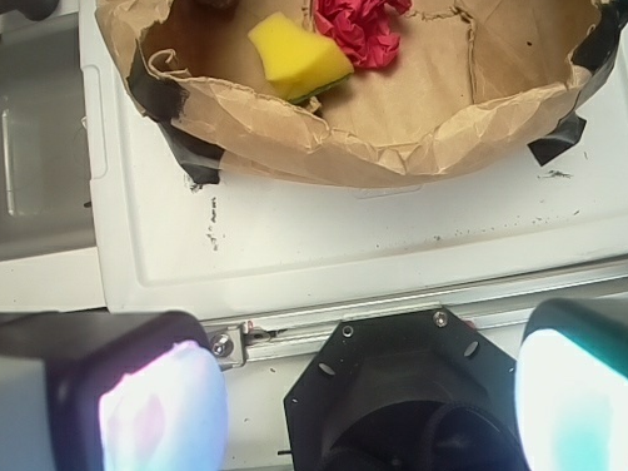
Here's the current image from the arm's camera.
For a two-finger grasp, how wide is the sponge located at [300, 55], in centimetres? I'd estimate 4.1 cm.
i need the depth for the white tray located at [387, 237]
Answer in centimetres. Roughly 28.2 cm from the viewpoint.
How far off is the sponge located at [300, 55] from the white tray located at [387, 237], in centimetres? Estimated: 13.0 cm.
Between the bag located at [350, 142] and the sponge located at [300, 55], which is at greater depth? The more distant is the sponge.
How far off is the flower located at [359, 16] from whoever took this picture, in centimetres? Somewhere near 24.5 cm.
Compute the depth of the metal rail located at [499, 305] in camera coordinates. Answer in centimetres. 27.7 cm.
